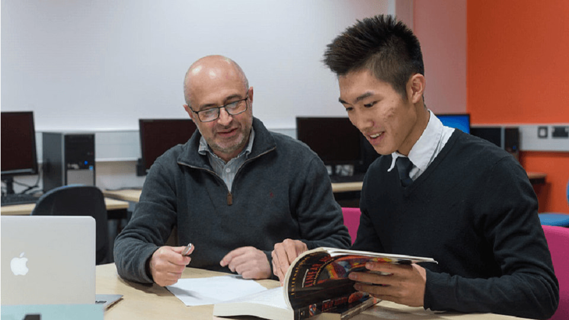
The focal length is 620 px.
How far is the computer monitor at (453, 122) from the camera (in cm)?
518.4
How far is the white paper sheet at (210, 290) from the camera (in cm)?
151.8
